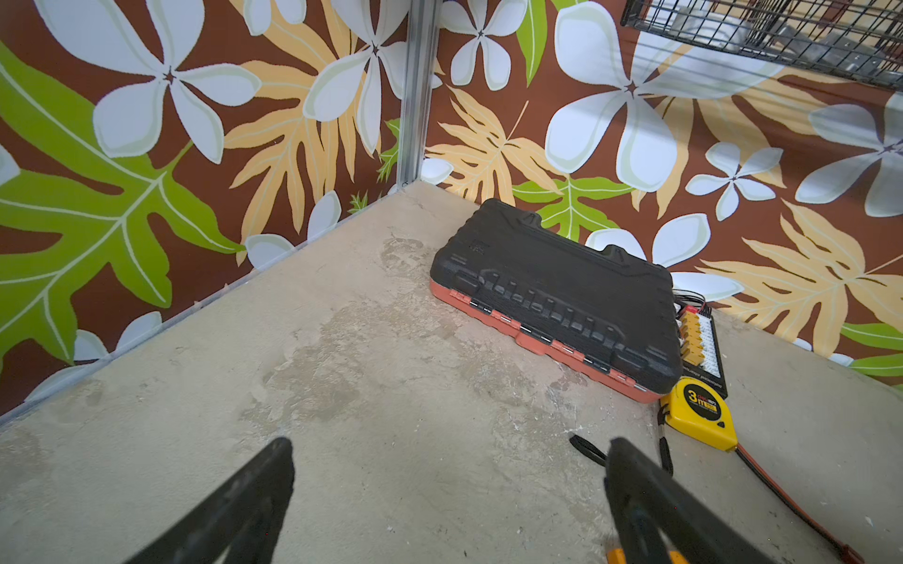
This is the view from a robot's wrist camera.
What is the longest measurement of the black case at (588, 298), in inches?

about 10.1in

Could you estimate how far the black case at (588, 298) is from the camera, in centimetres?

about 34.1cm

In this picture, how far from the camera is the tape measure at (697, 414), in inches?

about 11.8in

